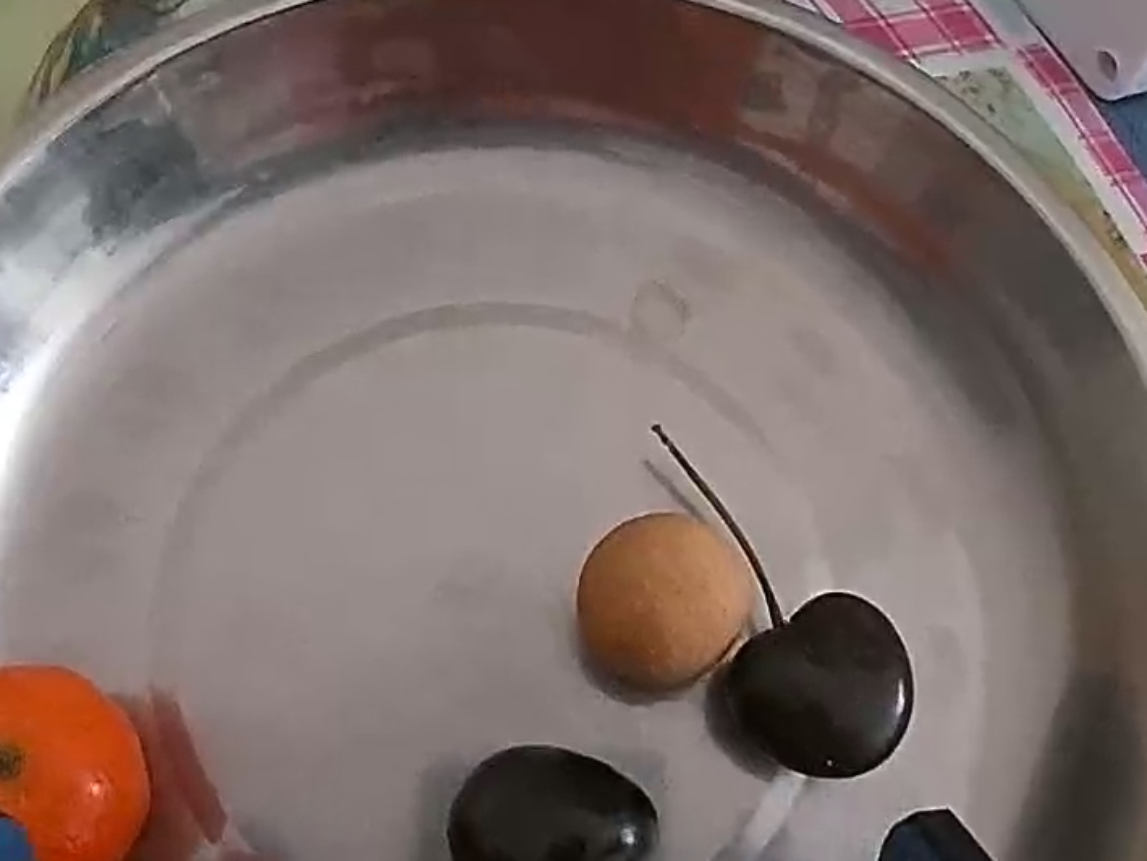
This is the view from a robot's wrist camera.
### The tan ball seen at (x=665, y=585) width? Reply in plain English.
Looks like 1.0 inches.

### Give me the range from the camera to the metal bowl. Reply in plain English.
Roughly 6.9 inches from the viewpoint.

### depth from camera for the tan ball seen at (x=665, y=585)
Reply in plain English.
Depth: 5.5 inches.

